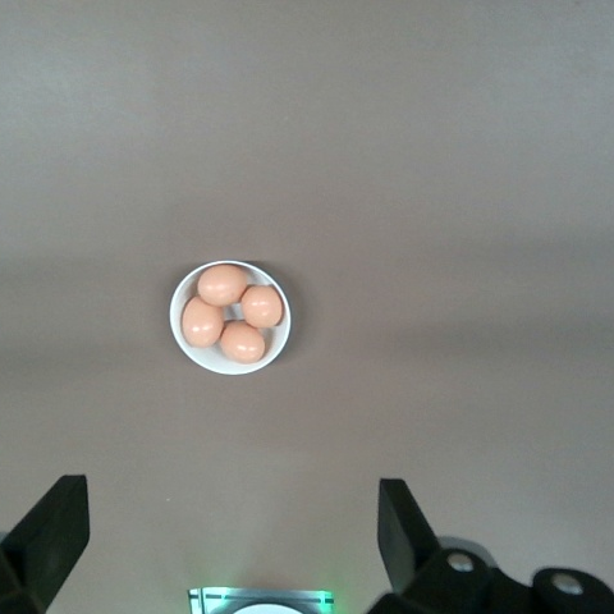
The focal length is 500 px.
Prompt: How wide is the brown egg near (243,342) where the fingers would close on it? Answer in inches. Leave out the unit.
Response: 1.8

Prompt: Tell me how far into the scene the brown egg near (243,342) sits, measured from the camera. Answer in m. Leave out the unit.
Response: 0.488

